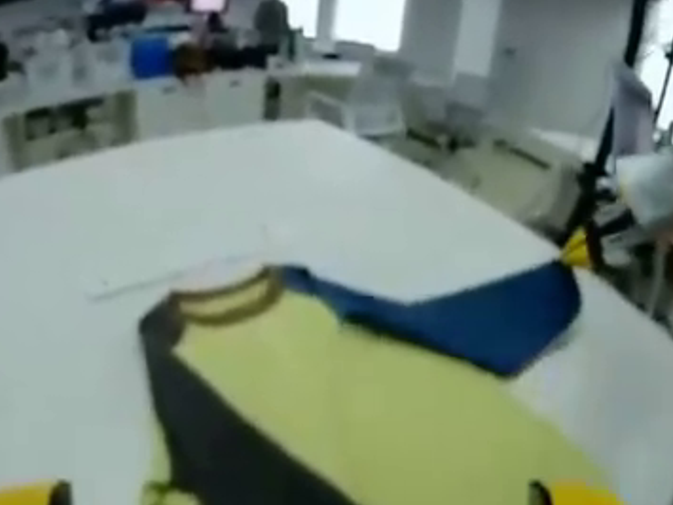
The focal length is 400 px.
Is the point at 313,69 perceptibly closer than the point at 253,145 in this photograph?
No

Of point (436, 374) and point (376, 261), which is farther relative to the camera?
point (376, 261)

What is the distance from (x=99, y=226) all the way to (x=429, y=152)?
12.133 ft

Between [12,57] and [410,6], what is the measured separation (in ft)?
17.702

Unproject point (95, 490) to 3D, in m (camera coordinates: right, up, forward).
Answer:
(-0.180, -0.173, 0.222)

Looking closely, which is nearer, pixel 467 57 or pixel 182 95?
pixel 182 95

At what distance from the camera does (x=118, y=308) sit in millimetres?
399

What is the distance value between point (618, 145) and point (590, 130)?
4132mm

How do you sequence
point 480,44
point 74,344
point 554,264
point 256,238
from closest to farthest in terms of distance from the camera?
point 74,344 < point 554,264 < point 256,238 < point 480,44

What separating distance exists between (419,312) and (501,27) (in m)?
5.134

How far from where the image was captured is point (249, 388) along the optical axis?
0.331 metres

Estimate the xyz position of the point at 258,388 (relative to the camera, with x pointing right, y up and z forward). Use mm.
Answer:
(-67, -117, 332)

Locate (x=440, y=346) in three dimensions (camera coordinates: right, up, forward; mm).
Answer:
(109, -94, 400)

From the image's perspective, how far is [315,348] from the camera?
38.5cm

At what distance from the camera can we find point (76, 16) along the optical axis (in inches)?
165.87

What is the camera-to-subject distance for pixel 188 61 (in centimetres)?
208.3

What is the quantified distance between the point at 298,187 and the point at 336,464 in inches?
21.24

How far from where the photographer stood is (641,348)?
1.546 feet

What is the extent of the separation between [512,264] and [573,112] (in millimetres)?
4450

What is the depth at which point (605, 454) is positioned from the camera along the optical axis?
0.309 meters

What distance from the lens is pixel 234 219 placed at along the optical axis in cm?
59.9

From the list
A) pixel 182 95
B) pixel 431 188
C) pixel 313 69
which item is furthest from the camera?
pixel 313 69

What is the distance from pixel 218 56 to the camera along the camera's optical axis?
224.3 centimetres
